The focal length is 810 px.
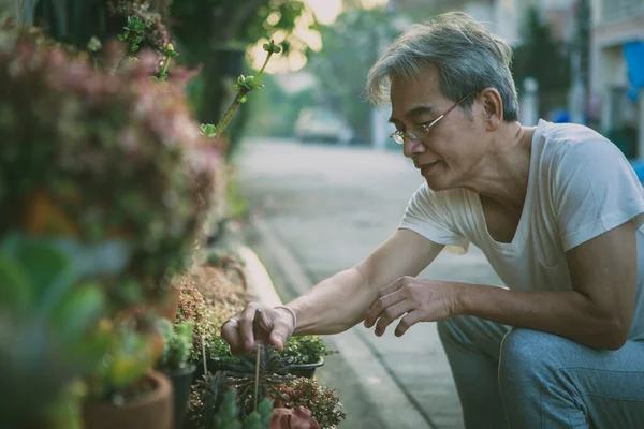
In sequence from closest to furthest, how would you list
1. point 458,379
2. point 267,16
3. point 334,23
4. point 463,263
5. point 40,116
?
point 40,116 < point 458,379 < point 463,263 < point 267,16 < point 334,23

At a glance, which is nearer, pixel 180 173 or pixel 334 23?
pixel 180 173

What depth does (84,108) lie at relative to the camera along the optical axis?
3.70 feet

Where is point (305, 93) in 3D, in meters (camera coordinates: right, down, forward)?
(-1.11, -8.04, 53.97)

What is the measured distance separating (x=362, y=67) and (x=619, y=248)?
4443 centimetres

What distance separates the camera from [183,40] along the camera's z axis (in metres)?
11.0

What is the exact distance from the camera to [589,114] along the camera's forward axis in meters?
22.4

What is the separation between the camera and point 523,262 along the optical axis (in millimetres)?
2742

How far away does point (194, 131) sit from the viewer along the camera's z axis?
1274 mm

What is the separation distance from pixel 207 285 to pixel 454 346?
1.05 m

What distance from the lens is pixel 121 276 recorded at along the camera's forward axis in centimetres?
122

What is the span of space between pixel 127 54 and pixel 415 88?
896 millimetres

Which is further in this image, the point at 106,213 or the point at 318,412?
the point at 318,412

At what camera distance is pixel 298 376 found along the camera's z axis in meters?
2.55

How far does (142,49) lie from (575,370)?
2158 mm

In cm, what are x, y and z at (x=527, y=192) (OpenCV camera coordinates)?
(67, -7, 263)

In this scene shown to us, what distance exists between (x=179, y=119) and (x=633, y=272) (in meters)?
1.61

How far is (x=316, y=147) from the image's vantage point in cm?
3669

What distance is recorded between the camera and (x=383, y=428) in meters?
3.61

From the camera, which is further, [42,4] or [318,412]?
[42,4]

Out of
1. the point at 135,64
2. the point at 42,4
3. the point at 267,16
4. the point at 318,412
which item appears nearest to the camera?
the point at 135,64

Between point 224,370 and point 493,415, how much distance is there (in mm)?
1207

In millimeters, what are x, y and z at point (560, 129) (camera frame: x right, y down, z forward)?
(780, -279, 2645)
